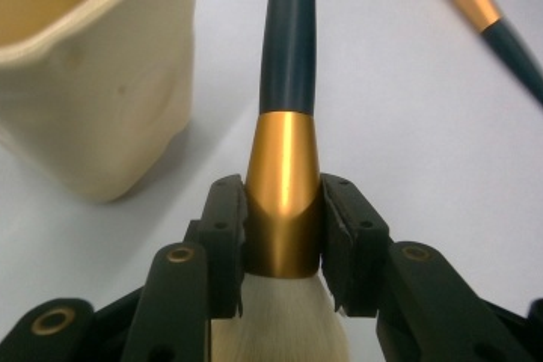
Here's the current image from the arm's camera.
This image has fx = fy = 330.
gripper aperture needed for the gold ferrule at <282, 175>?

I'd estimate 1.8 cm.

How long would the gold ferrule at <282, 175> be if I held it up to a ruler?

3.9 cm or so.

